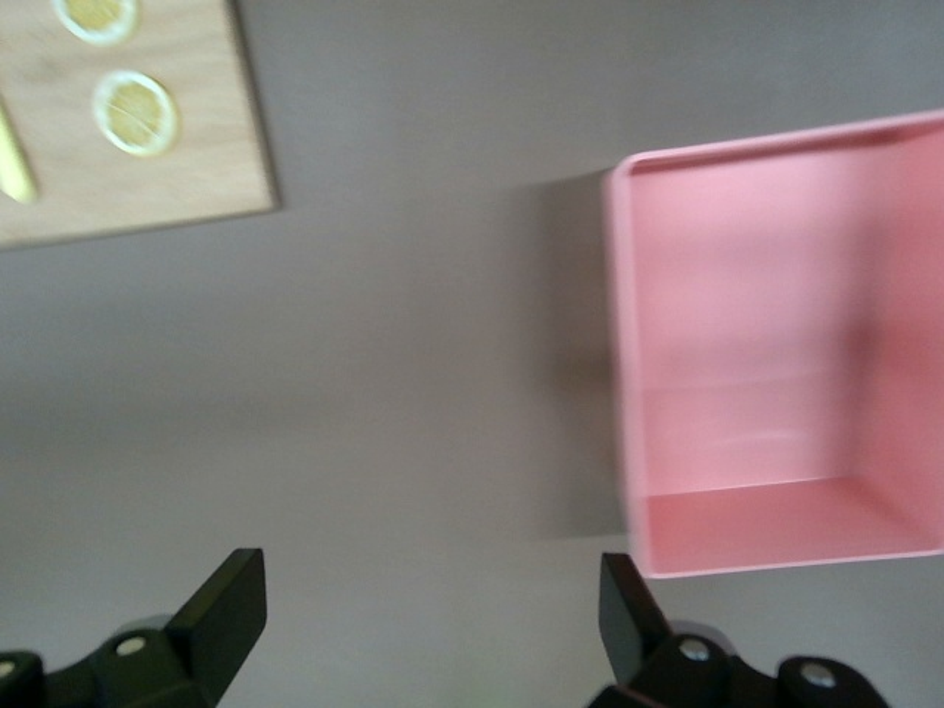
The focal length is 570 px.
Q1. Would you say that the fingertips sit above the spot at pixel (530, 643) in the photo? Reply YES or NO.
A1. YES.

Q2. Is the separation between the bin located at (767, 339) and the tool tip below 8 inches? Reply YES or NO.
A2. NO.

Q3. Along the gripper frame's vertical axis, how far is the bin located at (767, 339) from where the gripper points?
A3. Up 1.4 inches.

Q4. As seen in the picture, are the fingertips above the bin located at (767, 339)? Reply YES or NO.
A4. NO.

